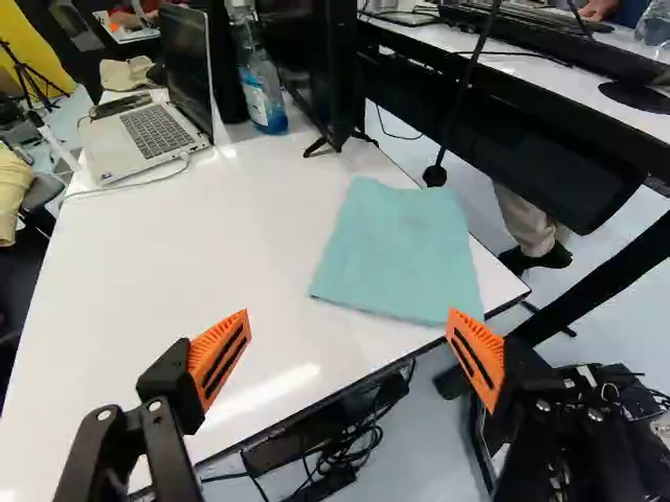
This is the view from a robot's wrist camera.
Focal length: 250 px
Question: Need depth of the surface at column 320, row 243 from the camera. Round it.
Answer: About 14 in from the camera.

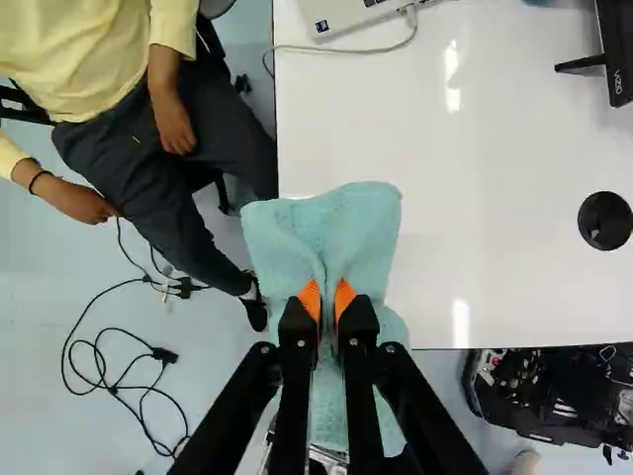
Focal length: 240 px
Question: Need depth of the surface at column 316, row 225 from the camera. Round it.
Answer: About 9 in from the camera.

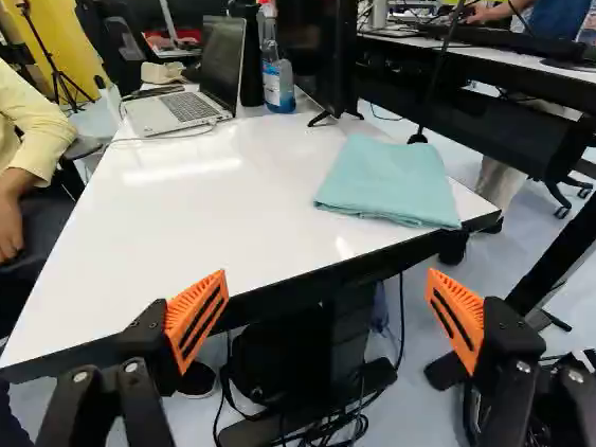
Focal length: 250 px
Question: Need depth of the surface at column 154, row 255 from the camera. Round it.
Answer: About 12 in from the camera.

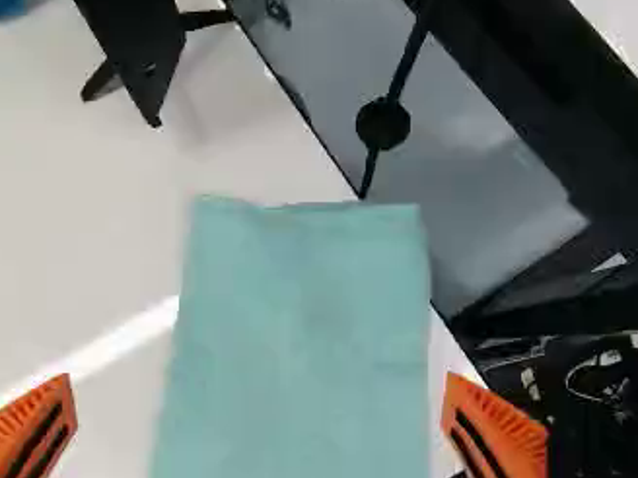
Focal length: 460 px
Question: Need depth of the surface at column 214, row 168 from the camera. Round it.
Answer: About 15 in from the camera.

